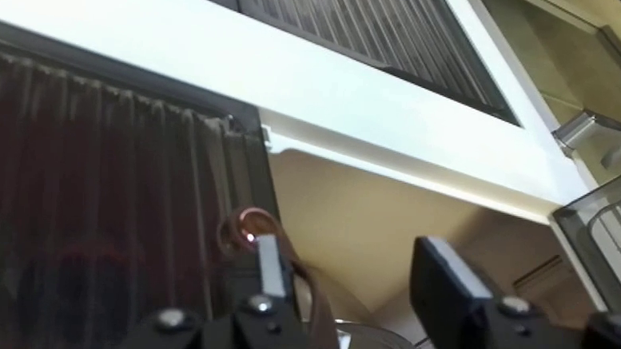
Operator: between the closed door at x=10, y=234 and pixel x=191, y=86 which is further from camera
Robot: Pixel x=191, y=86.
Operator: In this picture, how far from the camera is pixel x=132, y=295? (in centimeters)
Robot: 15.9 cm.
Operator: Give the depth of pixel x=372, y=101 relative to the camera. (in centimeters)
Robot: 27.0 cm.
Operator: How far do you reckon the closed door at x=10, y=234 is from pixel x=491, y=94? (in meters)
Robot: 0.303 m.
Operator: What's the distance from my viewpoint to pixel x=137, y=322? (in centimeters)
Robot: 15.5 cm.
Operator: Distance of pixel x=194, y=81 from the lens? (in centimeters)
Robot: 21.7 cm.
